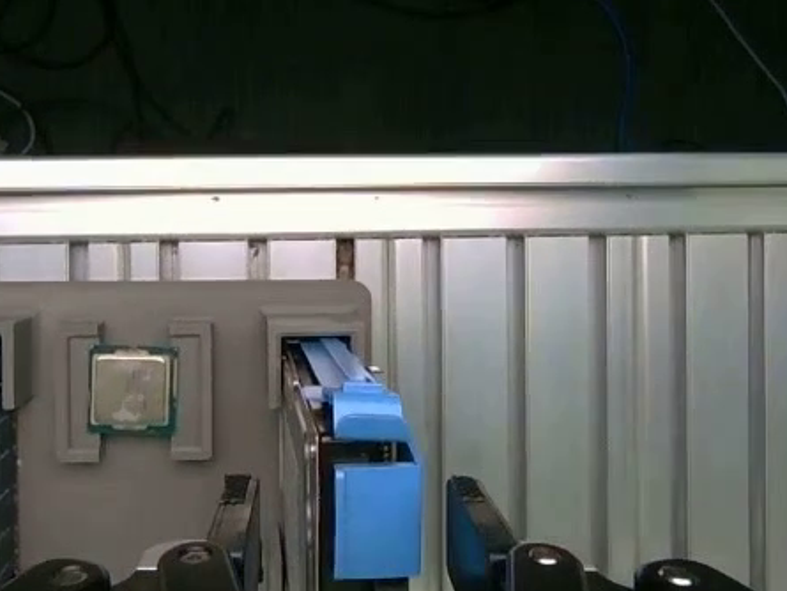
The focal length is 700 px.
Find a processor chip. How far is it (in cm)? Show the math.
Pixel: (131, 379)
Endpoints: (131, 430), (133, 346)
Span in pixels = sqrt((133 - 131)**2 + (430 - 346)**2) = 84 px
Actual span ~ 3.4 cm
Distance = focal length * actual span / span in pixels = 700 * 3.4 / 84 = 28.3 cm
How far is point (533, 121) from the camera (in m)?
1.19
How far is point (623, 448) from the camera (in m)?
0.33
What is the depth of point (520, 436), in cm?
32.3
